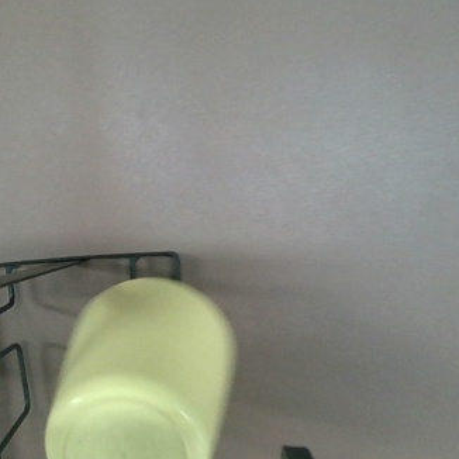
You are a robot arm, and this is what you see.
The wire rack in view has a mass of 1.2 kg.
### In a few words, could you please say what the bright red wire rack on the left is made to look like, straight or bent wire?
Bent wire, but it's dark, not red.

### In the image from the wrist camera, what shift lines the gripper up on the yellow cup near (135, 400)? [centimetres] Reply in plain English.
0.3 cm right and 1.1 cm up to line up with the yellow cup near (135, 400).

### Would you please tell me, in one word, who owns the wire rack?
Unknown

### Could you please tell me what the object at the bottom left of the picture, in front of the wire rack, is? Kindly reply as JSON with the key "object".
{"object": "cup"}

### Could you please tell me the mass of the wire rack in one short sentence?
The wire rack has a mass of 1.2 kg.

